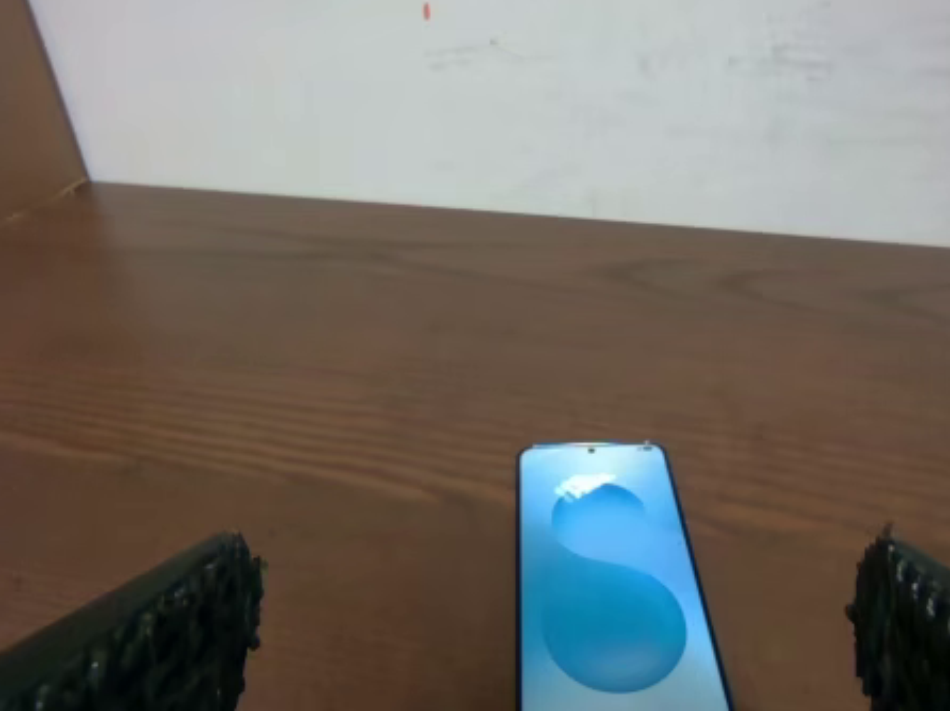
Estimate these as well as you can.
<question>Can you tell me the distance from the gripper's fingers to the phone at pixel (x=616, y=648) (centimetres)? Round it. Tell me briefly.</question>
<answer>The separation between the fingertips and the phone at pixel (x=616, y=648) measures 18 cm.</answer>
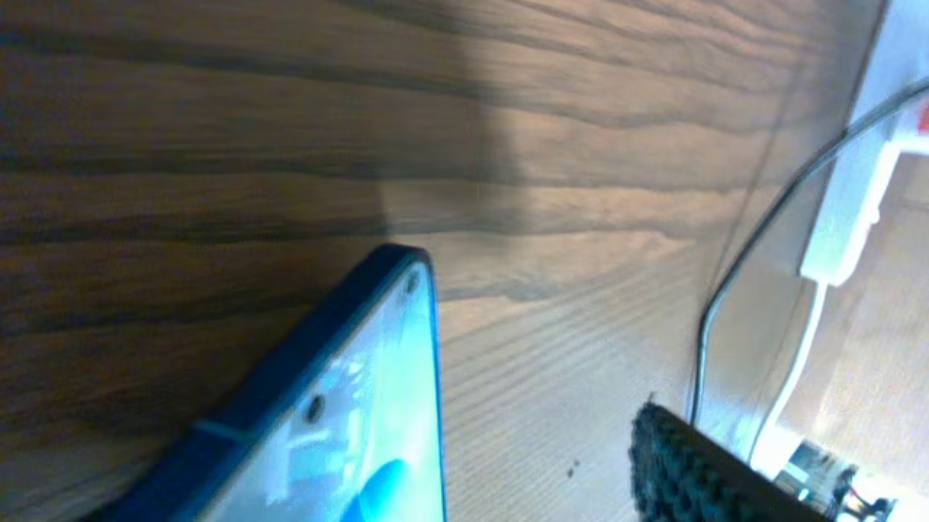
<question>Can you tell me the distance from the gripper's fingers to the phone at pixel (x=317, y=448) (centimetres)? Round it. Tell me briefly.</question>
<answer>The separation between the fingertips and the phone at pixel (x=317, y=448) measures 4 cm.</answer>
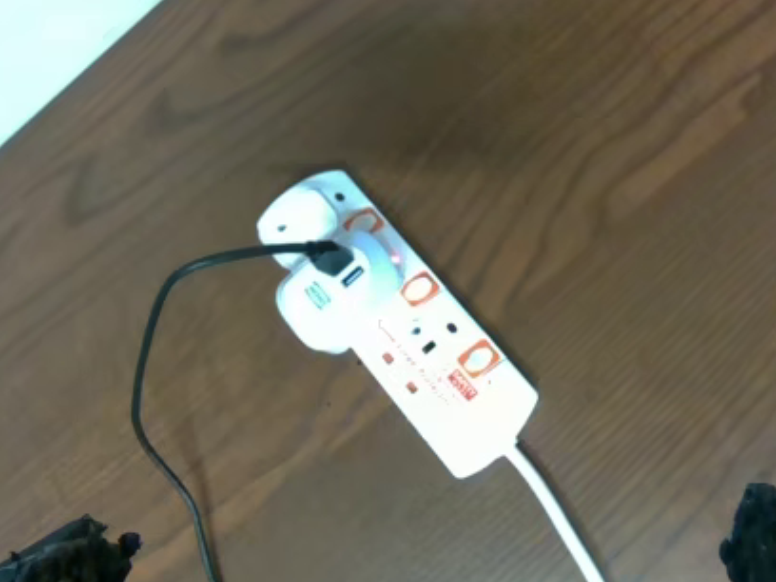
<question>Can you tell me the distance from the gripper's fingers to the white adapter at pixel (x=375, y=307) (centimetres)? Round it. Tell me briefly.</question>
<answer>The separation between the fingertips and the white adapter at pixel (x=375, y=307) measures 26 cm.</answer>
